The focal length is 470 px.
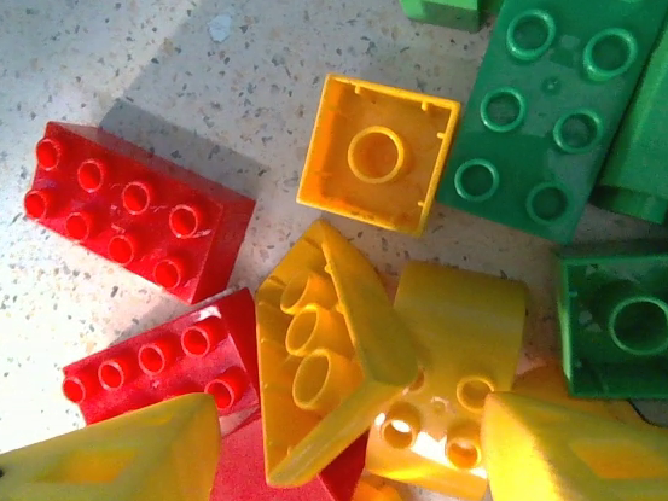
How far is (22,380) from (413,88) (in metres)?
0.180

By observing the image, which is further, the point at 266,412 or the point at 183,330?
the point at 183,330

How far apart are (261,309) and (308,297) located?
0.072ft

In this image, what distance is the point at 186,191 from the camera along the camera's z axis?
5.13 inches

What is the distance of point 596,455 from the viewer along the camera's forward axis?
2.77 inches

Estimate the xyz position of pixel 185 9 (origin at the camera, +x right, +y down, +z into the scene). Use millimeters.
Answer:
(-45, -73, 142)

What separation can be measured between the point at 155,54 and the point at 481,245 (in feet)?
0.377

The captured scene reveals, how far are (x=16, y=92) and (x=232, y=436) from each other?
14.0 cm

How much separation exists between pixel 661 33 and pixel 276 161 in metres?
0.097

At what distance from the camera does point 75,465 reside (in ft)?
0.231

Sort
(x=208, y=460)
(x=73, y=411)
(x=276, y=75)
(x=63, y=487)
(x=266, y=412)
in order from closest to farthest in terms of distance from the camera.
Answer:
1. (x=63, y=487)
2. (x=208, y=460)
3. (x=266, y=412)
4. (x=276, y=75)
5. (x=73, y=411)

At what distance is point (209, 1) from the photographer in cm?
13.9

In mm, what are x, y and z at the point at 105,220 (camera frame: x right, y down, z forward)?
(-66, -9, 138)

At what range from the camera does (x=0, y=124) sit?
169 mm

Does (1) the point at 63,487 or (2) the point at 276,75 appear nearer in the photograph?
(1) the point at 63,487

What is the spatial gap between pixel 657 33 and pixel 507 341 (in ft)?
0.234

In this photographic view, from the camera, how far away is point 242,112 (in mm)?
142

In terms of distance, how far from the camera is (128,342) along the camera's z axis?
0.145 m

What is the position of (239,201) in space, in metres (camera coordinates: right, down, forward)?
(-0.027, -0.014, 0.136)

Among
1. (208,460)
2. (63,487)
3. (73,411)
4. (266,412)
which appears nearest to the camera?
(63,487)

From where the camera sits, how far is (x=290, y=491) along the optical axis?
12.1 centimetres

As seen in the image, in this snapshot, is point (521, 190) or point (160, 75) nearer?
point (521, 190)

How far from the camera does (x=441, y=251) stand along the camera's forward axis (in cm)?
13.1
